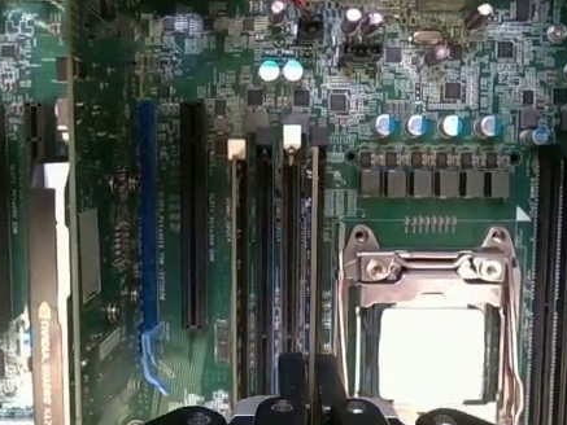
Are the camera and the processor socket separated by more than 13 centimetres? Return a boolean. true
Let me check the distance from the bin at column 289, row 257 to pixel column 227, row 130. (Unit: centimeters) I'd need a view that shows the bin, and this one doesn't.
